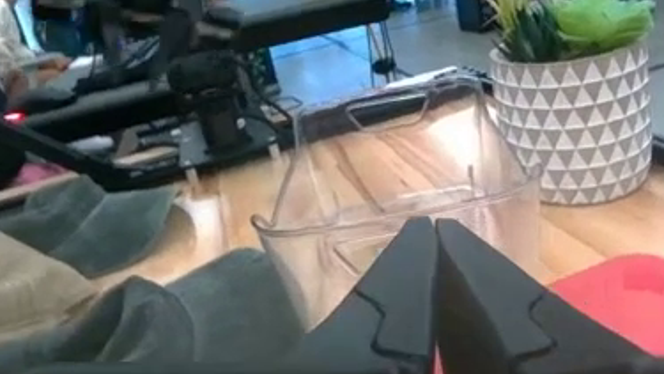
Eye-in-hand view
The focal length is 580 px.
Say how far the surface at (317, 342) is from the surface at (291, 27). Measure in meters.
My estimate is 1.04 m.
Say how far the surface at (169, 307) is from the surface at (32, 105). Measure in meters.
My estimate is 0.80 m.
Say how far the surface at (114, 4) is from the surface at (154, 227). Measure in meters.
My estimate is 0.22 m.
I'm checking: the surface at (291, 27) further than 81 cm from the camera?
Yes.
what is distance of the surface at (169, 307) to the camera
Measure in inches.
About 15 in.
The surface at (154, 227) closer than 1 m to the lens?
Yes.
